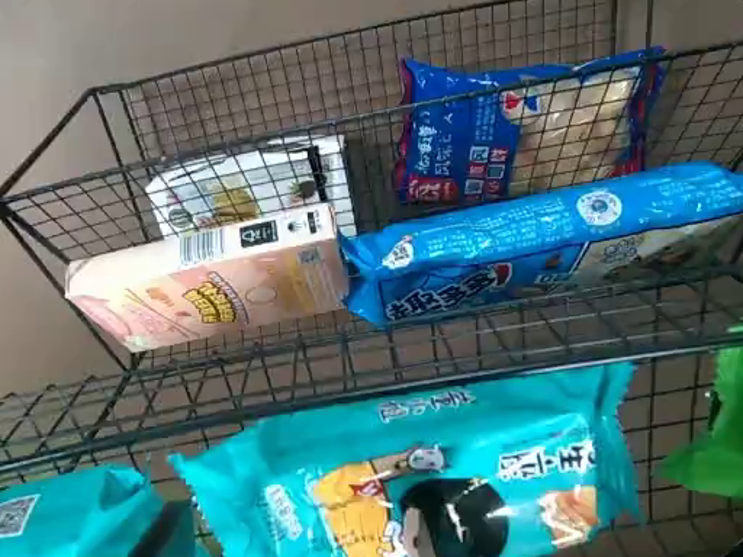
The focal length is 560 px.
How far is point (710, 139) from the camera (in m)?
0.460
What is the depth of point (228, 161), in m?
0.423
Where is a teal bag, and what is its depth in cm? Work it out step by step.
Location: (305, 499)
Edge pixels: (207, 521), (624, 448)
Span in the image = sqrt((624 - 207)^2 + (521 - 448)^2) = 423 px
Actual span ≈ 11.5 cm
Depth = focal length * actual span / span in the image = 560 * 11.5 / 423 = 15.2 cm
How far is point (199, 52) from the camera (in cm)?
44.1
